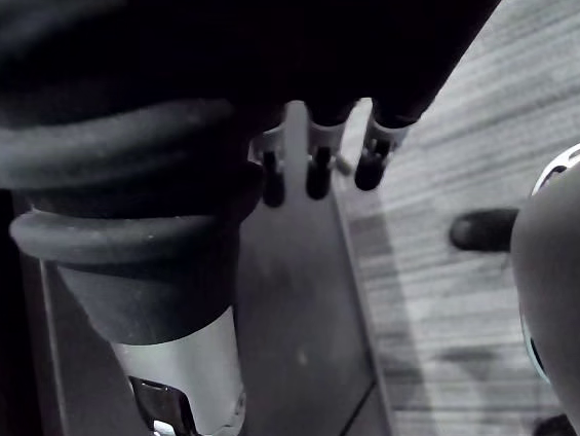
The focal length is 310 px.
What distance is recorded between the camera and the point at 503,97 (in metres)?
0.49

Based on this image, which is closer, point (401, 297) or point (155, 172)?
point (155, 172)

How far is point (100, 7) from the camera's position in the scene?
3.8 cm

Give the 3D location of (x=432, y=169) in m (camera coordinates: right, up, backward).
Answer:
(0.244, 0.083, -0.530)

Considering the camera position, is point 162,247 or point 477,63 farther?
point 477,63

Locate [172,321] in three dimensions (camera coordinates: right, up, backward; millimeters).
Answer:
(-24, -21, -63)

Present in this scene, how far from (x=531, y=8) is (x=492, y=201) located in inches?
11.69

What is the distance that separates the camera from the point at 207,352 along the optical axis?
0.07 m

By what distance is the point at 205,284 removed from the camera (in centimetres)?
6.4

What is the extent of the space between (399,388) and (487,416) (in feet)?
0.45

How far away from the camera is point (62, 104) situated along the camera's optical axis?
4.5 centimetres

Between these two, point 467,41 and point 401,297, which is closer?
point 467,41

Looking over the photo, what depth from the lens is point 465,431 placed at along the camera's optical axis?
48.9 cm

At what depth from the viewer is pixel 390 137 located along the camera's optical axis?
0.12 meters

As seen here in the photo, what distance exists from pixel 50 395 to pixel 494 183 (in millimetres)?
562

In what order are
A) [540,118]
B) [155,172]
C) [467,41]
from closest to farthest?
[155,172] → [467,41] → [540,118]

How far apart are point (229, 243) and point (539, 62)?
604 millimetres

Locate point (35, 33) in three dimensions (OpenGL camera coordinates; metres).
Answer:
(-0.031, 0.022, -0.039)

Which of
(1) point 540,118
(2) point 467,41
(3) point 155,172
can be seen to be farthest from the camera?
(1) point 540,118

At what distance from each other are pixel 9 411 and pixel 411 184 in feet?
1.83

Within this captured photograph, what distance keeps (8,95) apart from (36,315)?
0.314 ft

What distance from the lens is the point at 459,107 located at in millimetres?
517

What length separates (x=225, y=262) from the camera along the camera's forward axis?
0.07 m
